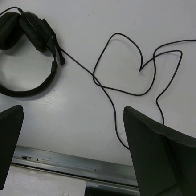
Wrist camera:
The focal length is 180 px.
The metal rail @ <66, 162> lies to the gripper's left.
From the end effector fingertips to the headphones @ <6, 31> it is 298 mm.
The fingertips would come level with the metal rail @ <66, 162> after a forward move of 39 mm.
